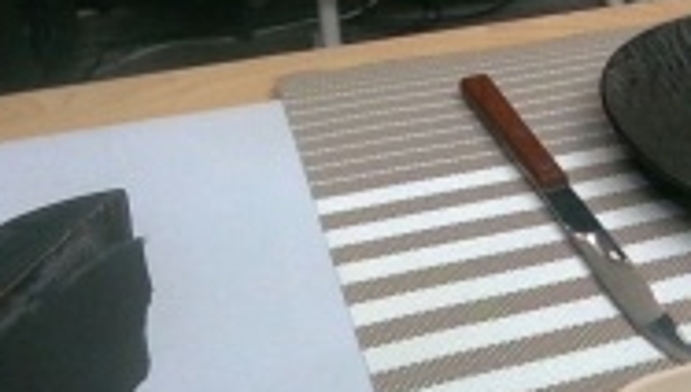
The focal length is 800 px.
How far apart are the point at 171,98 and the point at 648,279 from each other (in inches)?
11.41

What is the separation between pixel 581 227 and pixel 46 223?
0.25 metres

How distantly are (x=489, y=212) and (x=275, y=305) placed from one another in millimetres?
94

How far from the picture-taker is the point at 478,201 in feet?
1.08

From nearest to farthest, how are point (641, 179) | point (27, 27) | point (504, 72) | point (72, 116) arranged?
1. point (641, 179)
2. point (504, 72)
3. point (72, 116)
4. point (27, 27)

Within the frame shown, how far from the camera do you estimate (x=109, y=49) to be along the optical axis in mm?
2026

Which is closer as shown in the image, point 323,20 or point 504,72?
point 504,72

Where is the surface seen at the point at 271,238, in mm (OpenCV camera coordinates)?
(-28, 17, 324)

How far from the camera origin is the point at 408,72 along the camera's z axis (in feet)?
1.42

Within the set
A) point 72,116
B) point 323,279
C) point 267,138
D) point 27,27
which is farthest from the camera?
point 27,27

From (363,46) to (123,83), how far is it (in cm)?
14.4

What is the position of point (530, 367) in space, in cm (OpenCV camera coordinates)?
(6.0, 5.6, 25.4)

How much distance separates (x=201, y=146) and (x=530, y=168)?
0.15 m

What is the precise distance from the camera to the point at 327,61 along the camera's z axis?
49.5cm

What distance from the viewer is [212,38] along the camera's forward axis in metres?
1.97

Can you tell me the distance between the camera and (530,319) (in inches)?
10.66

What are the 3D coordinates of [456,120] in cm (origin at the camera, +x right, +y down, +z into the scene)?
(5.4, -3.7, 38.5)

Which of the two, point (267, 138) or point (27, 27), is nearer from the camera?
point (267, 138)

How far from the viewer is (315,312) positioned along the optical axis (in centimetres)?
28.7

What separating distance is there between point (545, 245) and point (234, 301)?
117 millimetres

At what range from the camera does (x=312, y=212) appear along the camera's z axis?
33.5cm

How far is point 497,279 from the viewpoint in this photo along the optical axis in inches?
11.42

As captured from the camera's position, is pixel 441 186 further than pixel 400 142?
No
